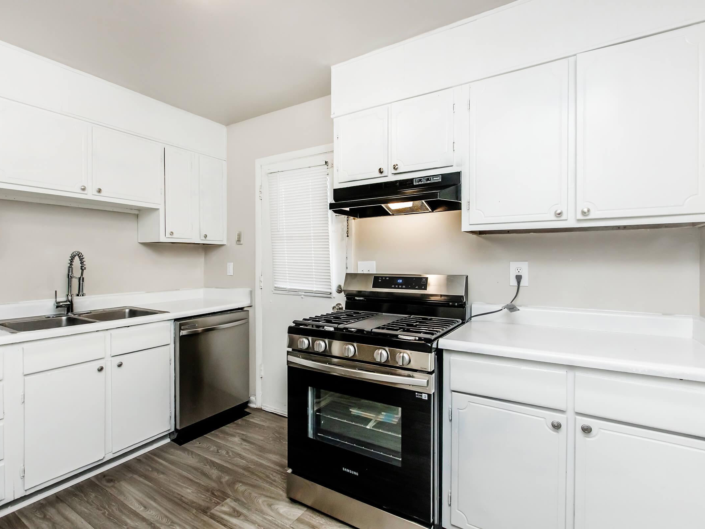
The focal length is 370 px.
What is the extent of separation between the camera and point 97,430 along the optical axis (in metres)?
2.17

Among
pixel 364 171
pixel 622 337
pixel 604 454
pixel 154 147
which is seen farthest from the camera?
pixel 154 147

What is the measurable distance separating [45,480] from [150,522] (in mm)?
683

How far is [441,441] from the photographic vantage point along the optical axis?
175 cm

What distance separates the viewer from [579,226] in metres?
1.78

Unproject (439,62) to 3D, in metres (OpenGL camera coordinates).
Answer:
(0.48, 1.13, -2.08)

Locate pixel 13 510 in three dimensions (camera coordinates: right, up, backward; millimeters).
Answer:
(-1789, -1295, -1853)

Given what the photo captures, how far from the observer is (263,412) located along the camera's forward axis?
318 cm

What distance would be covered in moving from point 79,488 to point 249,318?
1595mm

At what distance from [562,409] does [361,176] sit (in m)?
1.60

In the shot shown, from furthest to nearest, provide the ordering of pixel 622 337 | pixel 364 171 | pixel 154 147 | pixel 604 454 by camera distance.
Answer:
pixel 154 147
pixel 364 171
pixel 622 337
pixel 604 454

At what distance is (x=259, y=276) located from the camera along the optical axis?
323 centimetres

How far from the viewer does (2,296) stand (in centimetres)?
227

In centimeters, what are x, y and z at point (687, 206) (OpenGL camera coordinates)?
(136, 24, -157)

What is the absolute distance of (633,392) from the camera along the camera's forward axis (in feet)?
4.56

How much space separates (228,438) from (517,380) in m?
2.11

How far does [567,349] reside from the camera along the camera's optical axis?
1.54 metres

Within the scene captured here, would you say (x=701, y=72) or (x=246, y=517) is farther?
(x=246, y=517)

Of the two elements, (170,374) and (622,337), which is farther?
(170,374)

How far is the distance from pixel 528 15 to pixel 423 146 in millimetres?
768

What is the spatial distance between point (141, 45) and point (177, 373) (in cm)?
215

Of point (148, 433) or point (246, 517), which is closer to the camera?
point (246, 517)

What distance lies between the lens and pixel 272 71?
2.51 m
